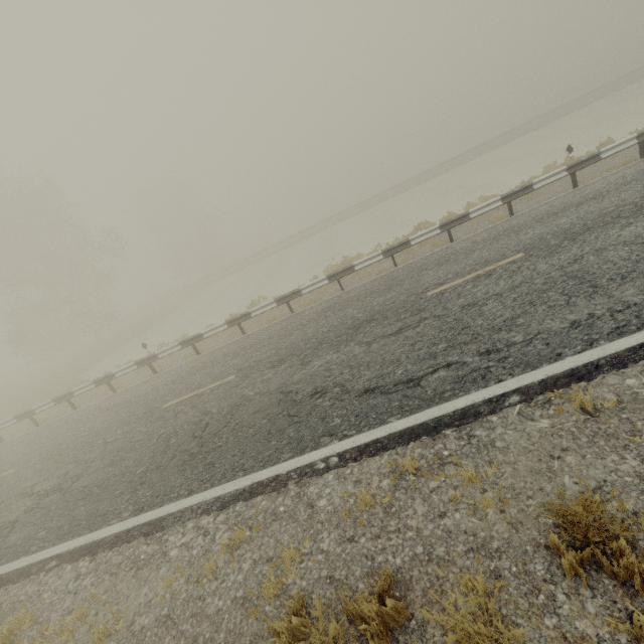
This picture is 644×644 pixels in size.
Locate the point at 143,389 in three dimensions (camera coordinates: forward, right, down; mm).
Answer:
(11055, -6132, 2332)

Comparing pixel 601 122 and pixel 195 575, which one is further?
pixel 601 122

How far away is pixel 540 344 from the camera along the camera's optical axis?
4.52 m

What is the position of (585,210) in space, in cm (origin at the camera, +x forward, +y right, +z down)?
(781, 638, -270)

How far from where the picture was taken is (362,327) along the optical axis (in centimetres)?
746

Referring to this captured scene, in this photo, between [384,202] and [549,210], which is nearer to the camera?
[549,210]

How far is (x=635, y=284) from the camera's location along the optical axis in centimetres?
472

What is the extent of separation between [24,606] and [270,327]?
798cm

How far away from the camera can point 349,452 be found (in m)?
4.40

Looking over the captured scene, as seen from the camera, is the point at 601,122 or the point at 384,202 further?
the point at 384,202

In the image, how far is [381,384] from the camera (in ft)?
17.3

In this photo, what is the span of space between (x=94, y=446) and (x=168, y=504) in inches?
187

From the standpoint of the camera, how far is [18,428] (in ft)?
49.9

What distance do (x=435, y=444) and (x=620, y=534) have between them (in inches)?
71.8

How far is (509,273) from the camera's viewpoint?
6.64 metres

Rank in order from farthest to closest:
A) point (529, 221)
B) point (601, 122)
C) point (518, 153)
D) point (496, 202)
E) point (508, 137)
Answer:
1. point (508, 137)
2. point (518, 153)
3. point (601, 122)
4. point (496, 202)
5. point (529, 221)

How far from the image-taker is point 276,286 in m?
22.2

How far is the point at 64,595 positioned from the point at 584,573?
6307 mm

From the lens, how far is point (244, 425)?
238 inches

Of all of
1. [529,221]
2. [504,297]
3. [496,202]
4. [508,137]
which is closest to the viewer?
[504,297]

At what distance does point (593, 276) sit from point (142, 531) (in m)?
8.22
